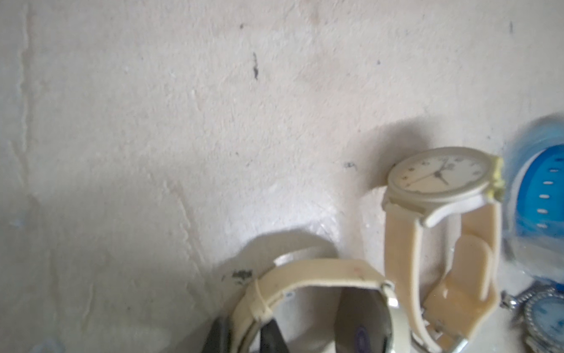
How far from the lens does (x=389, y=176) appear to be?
11.1 cm

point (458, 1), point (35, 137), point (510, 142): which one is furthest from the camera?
point (510, 142)

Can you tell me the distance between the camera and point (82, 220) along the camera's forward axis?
7.4 centimetres

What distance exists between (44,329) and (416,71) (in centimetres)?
14.8

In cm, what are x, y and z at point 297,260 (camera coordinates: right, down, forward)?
(0.5, 2.8, 10.3)

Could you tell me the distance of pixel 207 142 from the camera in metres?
0.09

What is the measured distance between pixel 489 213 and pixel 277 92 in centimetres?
8.7

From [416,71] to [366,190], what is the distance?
1.86 inches

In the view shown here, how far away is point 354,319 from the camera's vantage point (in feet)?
0.33

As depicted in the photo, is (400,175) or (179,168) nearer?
(179,168)

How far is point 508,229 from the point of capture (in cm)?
14.5

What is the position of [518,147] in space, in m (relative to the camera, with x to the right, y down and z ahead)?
(0.107, -0.013, 0.145)

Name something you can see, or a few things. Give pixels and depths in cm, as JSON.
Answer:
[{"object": "cream watch", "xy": [314, 278], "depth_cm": 8.8}]

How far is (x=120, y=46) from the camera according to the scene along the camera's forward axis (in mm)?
73

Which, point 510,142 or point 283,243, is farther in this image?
point 510,142

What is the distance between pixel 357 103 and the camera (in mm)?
107

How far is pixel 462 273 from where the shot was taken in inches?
4.83

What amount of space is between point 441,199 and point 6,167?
0.405 feet
